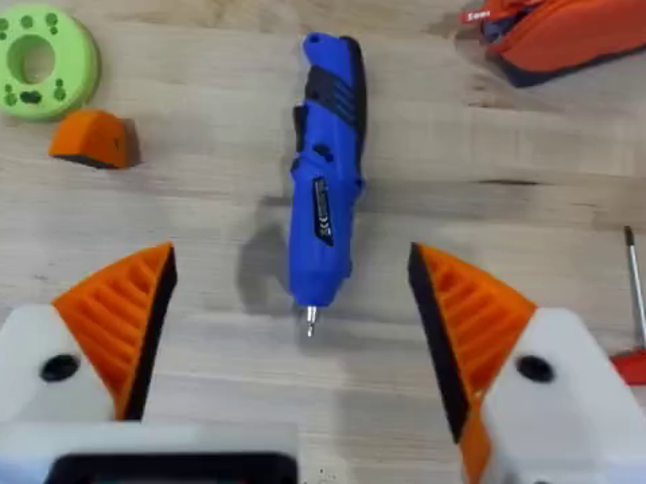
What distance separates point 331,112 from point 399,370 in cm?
21.4

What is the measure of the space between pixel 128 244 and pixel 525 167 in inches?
12.83

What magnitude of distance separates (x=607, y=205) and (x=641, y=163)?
0.042m

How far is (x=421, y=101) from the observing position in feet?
1.302

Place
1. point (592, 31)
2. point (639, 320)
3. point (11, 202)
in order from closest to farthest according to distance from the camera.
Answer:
point (592, 31)
point (11, 202)
point (639, 320)

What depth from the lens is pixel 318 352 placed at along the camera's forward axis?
1.326 feet

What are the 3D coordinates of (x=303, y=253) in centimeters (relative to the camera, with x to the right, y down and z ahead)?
(-1.5, 0.8, 35.8)

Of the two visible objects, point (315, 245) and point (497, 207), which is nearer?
point (315, 245)

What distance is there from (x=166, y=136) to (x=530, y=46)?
0.903 feet

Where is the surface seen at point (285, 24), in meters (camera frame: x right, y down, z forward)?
(-0.030, -0.173, 0.387)

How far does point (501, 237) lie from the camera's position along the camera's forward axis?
0.407 meters

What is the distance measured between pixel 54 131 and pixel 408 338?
0.332m

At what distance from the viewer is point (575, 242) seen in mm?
410

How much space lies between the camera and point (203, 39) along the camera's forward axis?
38.5 cm

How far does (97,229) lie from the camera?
0.389 meters

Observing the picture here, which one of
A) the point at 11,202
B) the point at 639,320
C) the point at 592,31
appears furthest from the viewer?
the point at 639,320

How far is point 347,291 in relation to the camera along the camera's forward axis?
403mm

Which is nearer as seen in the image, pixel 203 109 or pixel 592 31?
pixel 592 31

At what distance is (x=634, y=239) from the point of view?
0.413 metres

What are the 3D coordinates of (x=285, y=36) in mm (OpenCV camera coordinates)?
(-30, -164, 388)

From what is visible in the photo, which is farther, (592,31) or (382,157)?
(382,157)

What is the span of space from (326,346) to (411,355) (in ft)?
0.228

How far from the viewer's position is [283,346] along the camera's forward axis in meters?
0.402
